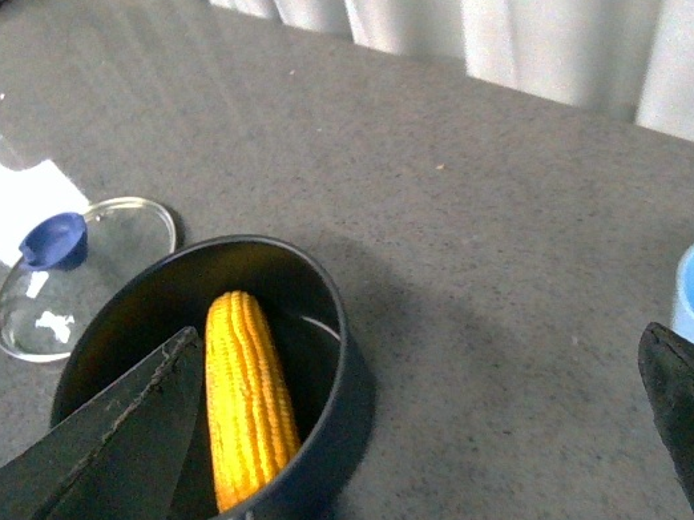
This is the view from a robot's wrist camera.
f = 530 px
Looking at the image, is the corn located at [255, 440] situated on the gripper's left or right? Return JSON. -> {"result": "left"}
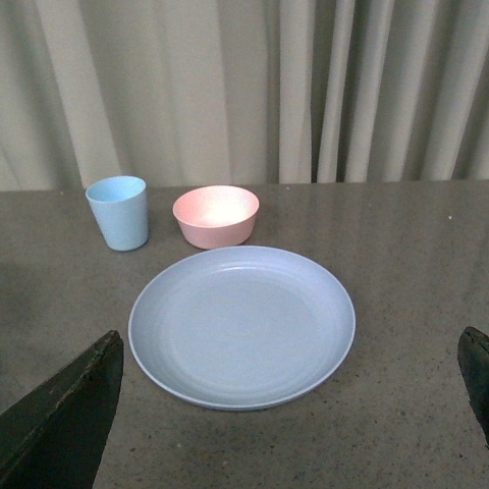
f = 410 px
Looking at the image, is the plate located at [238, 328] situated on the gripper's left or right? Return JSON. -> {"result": "left"}
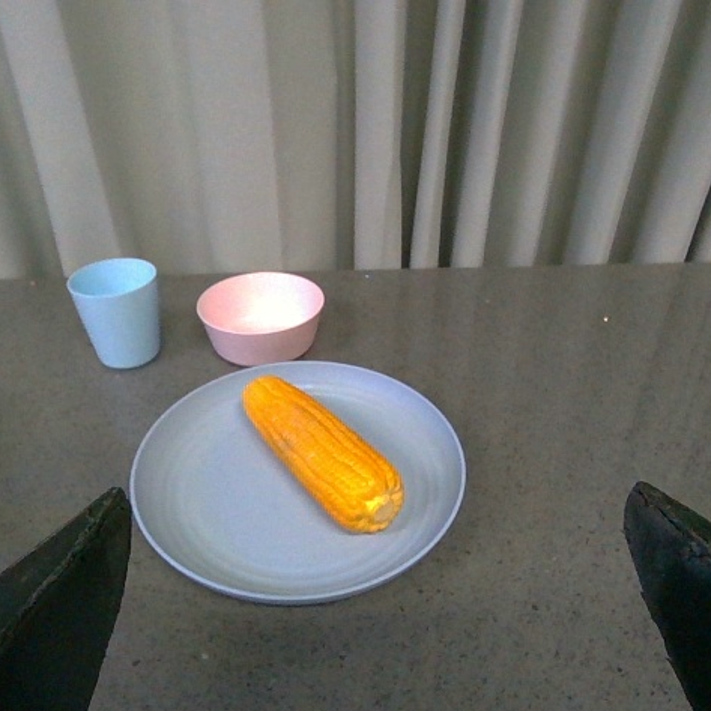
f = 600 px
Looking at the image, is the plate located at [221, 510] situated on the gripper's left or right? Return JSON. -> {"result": "left"}
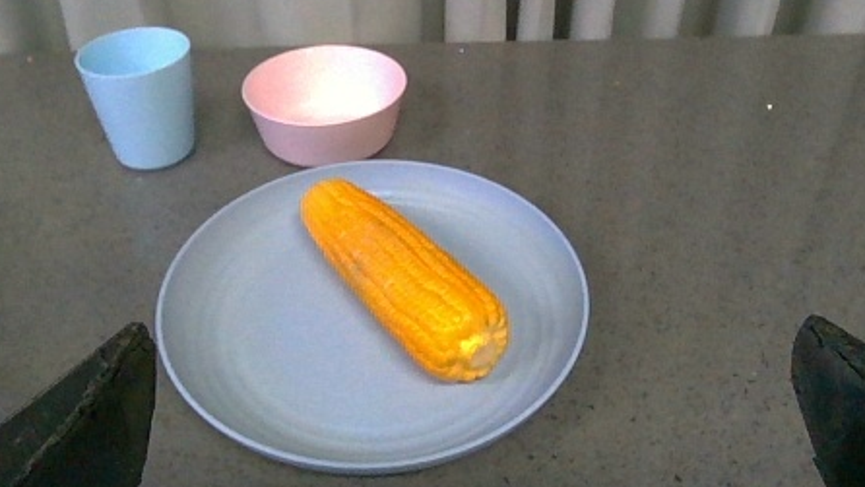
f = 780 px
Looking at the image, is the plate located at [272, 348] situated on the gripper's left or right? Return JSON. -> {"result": "left"}
